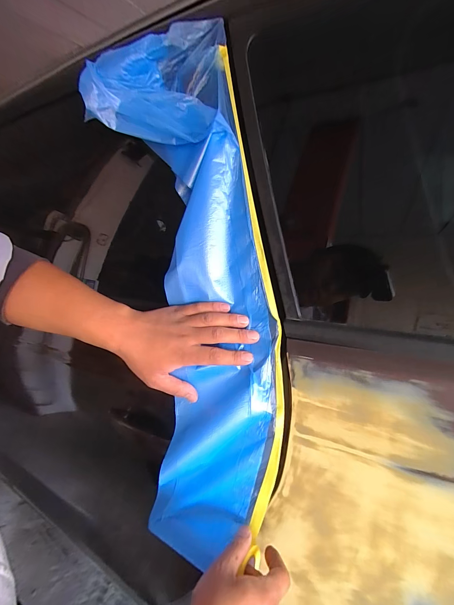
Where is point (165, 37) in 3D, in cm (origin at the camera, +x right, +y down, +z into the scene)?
(-8.9, -38.4, 39.4)

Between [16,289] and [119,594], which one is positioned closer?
[16,289]

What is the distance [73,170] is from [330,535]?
143.8 cm

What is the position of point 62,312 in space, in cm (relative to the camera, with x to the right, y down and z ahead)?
(-20.5, 1.2, 34.0)

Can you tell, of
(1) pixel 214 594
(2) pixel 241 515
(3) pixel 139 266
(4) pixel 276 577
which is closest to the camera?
(1) pixel 214 594

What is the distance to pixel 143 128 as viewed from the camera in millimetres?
379

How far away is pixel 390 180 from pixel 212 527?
1140 millimetres

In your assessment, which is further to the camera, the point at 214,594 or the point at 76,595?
the point at 76,595

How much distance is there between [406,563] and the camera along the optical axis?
298mm

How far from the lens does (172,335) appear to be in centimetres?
35.0

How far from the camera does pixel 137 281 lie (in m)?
0.66

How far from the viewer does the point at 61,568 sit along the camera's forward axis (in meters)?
1.07

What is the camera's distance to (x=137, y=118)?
37.6 centimetres

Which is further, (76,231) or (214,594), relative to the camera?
(76,231)

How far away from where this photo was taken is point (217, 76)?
389 mm

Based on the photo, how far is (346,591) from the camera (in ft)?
1.12

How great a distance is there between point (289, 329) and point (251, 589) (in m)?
0.28

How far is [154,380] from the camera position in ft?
1.15

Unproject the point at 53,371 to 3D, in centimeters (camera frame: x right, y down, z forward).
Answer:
(-65.4, 26.0, 102.7)

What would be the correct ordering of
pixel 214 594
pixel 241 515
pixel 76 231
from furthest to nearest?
1. pixel 76 231
2. pixel 241 515
3. pixel 214 594

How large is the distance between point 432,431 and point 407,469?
4.9 cm

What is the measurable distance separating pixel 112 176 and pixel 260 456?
1353 mm

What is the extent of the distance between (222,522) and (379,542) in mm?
193
